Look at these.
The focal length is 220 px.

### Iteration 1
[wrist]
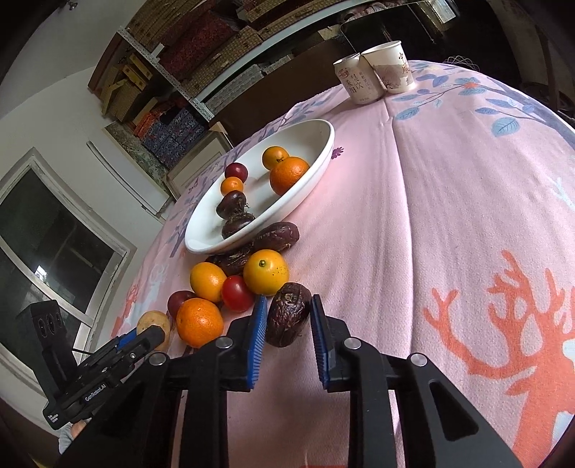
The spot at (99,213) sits 1004 millimeters from the camera.
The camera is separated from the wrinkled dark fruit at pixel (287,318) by 121 millimeters.
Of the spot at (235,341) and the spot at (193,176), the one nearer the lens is the spot at (235,341).

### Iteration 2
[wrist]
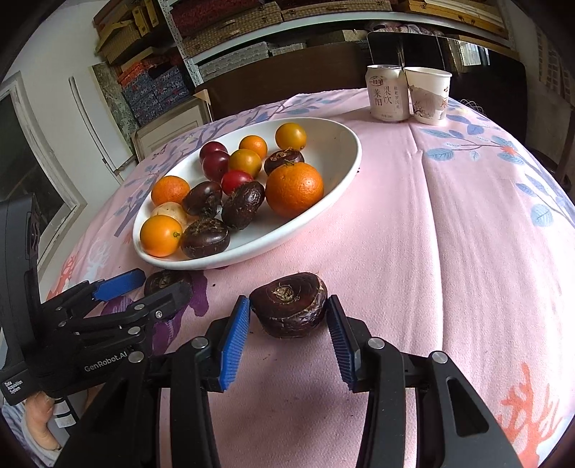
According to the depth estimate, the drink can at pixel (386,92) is 236 millimeters from the camera.
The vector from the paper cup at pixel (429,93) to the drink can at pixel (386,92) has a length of 64 millimeters.

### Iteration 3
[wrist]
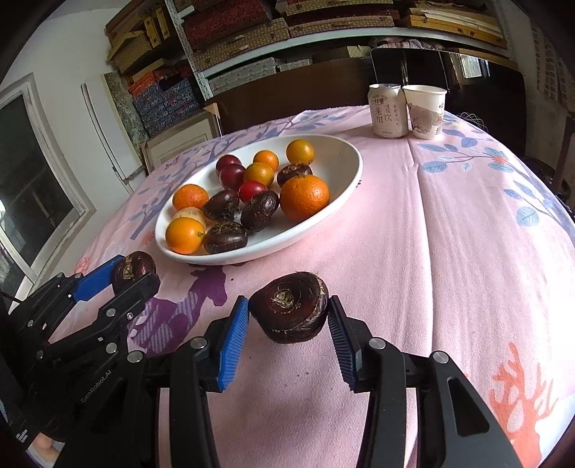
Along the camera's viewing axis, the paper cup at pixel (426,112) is 238 millimeters out.
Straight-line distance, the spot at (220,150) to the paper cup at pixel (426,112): 444 millimeters.
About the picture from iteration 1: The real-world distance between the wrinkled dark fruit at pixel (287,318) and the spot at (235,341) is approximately 45 millimeters.
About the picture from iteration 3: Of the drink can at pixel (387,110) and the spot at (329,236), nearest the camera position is the spot at (329,236).
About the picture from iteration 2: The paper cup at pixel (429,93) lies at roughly 201 millimeters from the camera.
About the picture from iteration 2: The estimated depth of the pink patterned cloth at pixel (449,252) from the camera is 121 millimeters.
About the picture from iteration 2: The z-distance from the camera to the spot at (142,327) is 97 millimeters.
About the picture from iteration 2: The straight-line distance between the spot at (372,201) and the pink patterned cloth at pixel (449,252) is 77 millimeters.
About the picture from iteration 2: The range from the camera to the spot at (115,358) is 75 millimeters.
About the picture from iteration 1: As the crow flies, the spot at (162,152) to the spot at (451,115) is 1759 millimeters.
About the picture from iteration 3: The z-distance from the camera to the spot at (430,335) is 106 millimeters.
